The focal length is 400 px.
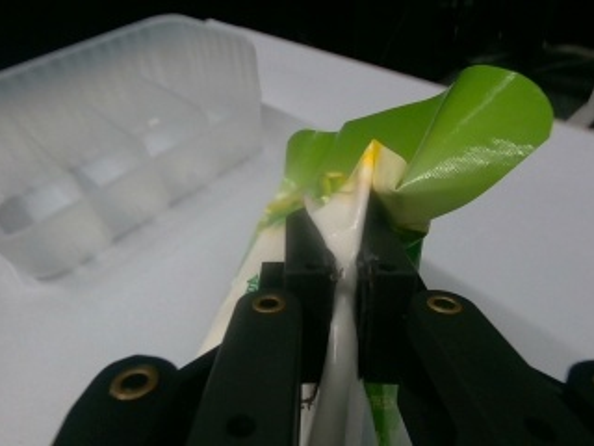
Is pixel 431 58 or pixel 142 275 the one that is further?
pixel 431 58

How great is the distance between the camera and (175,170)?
299 millimetres

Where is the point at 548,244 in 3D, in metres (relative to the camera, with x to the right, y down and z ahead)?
(0.163, 0.014, 0.262)

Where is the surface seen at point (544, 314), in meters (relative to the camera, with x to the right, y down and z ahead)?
(0.139, 0.052, 0.227)

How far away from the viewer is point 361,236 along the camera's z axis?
0.299 ft

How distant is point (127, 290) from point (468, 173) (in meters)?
0.232

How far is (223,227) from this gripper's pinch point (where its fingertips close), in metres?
0.196

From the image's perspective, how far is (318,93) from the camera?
431 millimetres

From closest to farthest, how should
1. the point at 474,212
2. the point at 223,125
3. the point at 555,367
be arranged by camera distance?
1. the point at 555,367
2. the point at 474,212
3. the point at 223,125

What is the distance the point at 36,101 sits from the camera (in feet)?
1.081

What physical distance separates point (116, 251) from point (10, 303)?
7.3cm

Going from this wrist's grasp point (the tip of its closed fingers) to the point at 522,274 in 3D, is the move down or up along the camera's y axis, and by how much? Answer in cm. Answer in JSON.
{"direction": "down", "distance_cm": 2.5}

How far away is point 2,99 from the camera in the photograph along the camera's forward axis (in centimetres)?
31.3

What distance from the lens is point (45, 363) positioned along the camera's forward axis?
0.232 metres

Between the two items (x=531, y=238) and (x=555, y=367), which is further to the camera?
(x=531, y=238)

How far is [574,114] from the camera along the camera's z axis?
1435 mm

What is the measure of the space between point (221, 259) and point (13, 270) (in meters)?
0.152

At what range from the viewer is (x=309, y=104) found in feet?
1.365

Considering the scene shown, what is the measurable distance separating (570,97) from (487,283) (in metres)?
1.679

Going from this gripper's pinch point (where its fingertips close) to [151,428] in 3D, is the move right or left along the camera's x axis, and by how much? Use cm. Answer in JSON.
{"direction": "left", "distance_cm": 2.5}

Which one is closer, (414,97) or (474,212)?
(474,212)

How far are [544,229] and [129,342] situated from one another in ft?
0.904

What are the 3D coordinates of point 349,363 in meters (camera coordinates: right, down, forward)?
(0.010, 0.026, 0.076)

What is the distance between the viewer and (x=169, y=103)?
0.334 meters

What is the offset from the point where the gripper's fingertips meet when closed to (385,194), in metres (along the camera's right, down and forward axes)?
(0.016, -0.014, -0.004)

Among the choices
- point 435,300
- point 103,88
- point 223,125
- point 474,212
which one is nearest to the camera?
point 435,300

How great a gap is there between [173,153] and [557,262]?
264mm
